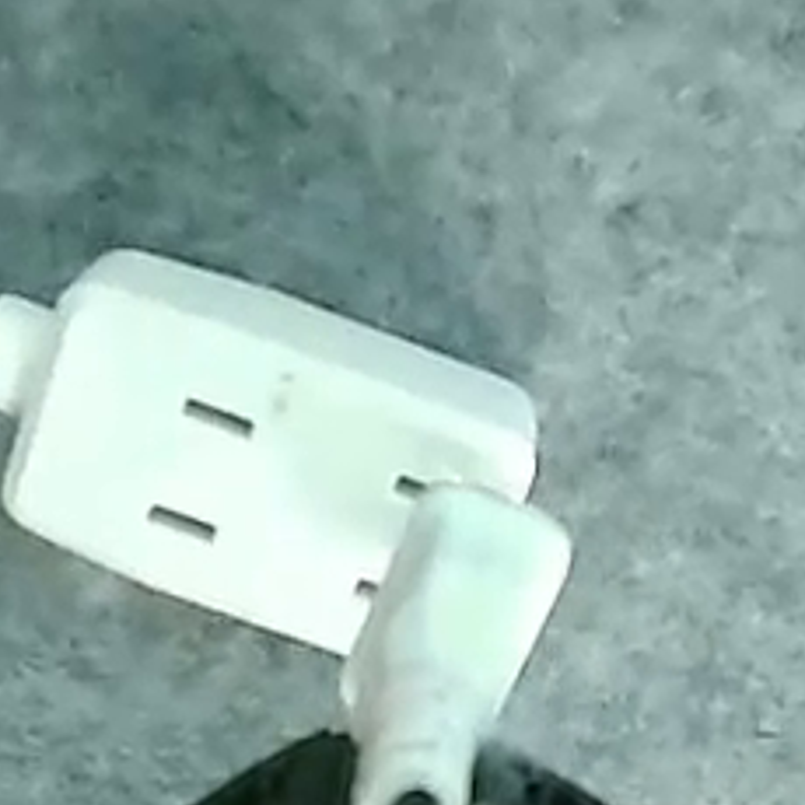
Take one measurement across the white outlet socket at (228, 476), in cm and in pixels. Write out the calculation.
Physical size ≈ 3.3 cm
Edges: (182, 601), (295, 299)
Size in pixels = √((295 - 182)² + (601 - 299)²) = 322 px
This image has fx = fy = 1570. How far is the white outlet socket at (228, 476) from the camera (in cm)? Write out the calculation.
Depth = focal length × physical size / size in pixels = 1570 × 3.3 / 322 = 16.1 cm
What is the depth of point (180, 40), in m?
0.156
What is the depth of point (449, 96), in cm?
15.8
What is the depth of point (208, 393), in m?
0.152
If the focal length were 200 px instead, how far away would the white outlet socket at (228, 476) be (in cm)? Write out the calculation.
Depth = focal length × physical size / size in pixels = 200 × 3.3 / 322 = 2.0 cm
